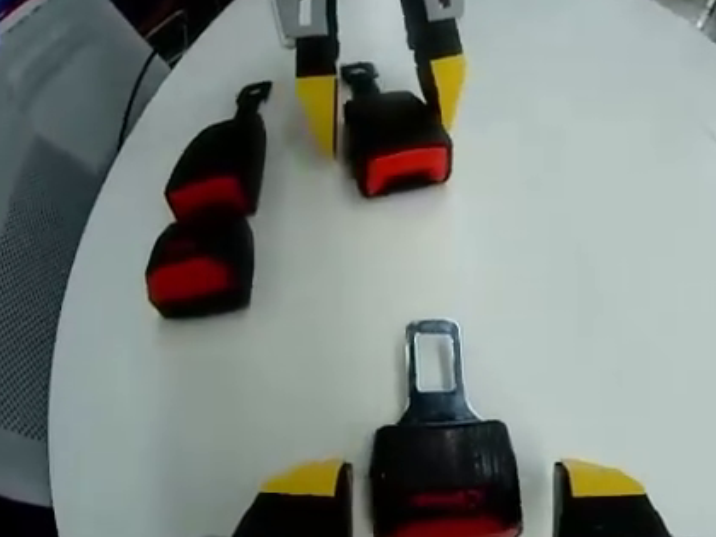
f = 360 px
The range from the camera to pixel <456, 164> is 21 cm.
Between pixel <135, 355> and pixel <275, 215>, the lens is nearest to pixel <135, 355>.
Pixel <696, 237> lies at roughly 17 cm from the camera.
